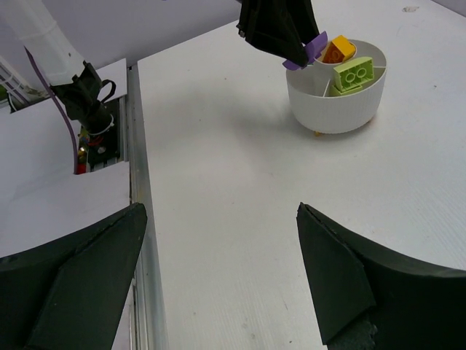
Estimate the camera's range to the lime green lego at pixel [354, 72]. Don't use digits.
thirty-nine centimetres
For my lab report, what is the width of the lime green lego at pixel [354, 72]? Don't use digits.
four centimetres
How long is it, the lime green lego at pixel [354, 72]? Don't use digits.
five centimetres
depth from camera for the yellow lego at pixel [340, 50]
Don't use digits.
thirty-nine centimetres
